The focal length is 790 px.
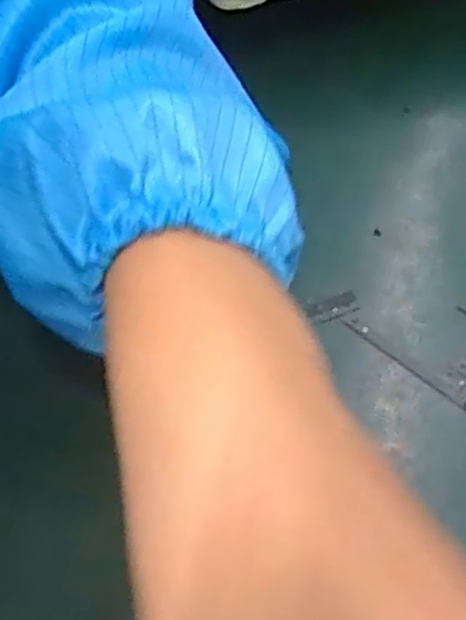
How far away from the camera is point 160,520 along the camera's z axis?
0.164m

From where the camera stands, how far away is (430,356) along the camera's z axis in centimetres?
29.1

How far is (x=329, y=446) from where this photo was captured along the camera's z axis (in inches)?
6.86

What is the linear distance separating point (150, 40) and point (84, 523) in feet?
0.541

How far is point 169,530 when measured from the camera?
0.532 feet

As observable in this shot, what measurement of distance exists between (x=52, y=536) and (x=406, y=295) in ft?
0.516

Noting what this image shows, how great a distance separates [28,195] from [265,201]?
6.7cm

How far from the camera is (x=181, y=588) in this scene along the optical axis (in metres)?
0.159

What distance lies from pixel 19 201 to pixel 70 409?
100mm

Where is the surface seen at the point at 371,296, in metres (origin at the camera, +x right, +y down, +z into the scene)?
(0.055, -0.006, 0.309)

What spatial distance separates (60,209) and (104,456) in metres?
0.107

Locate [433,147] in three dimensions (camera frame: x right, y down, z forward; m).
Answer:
(0.093, -0.076, 0.360)

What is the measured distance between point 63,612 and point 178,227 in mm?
139

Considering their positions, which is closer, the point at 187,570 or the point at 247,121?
the point at 187,570

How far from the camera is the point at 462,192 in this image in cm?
34.0

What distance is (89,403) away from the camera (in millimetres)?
298

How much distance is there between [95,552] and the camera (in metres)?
0.269

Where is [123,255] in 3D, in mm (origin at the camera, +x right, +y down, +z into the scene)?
(-28, -14, 199)

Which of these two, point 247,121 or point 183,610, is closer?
point 183,610

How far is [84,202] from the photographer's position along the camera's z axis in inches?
8.18
